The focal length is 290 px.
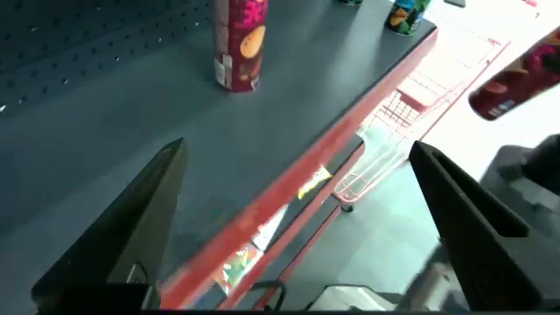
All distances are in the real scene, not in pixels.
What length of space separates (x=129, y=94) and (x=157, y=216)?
0.373 metres

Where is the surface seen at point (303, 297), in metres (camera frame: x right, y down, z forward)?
(0.094, 0.540, 1.150)

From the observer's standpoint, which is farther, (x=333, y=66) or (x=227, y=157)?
(x=333, y=66)

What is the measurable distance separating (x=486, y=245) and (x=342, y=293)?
1003 mm

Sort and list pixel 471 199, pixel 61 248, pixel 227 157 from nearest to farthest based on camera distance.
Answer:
pixel 471 199, pixel 61 248, pixel 227 157

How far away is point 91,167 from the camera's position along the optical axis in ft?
1.086

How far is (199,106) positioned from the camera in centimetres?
40.3

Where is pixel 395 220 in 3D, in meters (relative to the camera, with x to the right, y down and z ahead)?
(0.574, 0.286, 1.427)

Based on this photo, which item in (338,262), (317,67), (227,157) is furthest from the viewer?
(338,262)

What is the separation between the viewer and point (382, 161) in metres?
1.555

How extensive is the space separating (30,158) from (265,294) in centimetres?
93.3

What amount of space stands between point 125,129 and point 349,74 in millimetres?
353

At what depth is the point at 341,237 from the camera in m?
1.323

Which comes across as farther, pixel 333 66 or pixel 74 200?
pixel 333 66

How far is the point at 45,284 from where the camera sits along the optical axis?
2.49 inches

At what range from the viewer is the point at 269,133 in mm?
390

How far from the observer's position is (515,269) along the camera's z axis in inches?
2.75

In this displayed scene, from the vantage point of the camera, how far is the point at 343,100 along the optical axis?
445 mm

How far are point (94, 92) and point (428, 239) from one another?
4.904 feet

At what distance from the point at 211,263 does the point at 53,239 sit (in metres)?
0.156

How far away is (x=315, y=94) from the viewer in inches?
17.49

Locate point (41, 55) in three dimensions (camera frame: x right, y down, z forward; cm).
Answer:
(-29.3, -13.2, 34.9)
